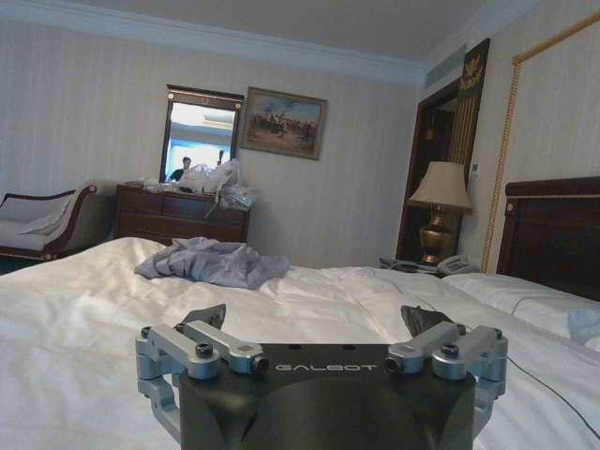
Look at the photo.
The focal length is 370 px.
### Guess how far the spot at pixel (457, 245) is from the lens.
2707 mm

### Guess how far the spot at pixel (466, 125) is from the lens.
2766 mm

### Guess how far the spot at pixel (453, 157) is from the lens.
2900 mm

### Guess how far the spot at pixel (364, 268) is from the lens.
1738 mm

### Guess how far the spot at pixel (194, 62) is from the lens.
3625 mm

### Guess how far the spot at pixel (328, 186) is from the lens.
3828 mm

